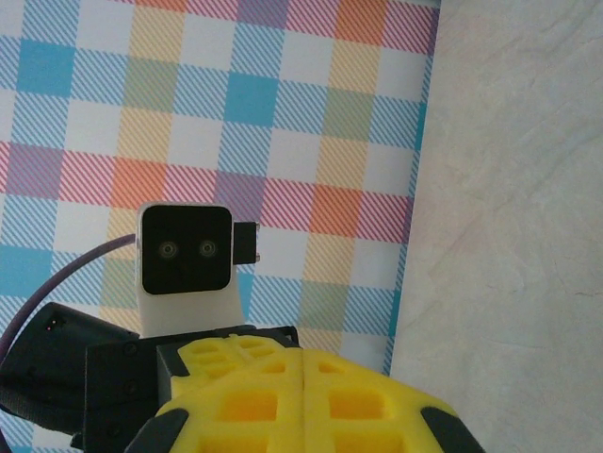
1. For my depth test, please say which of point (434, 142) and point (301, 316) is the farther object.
I think point (301, 316).
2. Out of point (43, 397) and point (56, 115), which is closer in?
Point (43, 397) is closer.
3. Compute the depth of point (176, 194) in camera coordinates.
Looks like 648 mm.
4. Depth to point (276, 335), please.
Estimated at 161 mm.
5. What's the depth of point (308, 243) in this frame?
The depth is 672 mm.
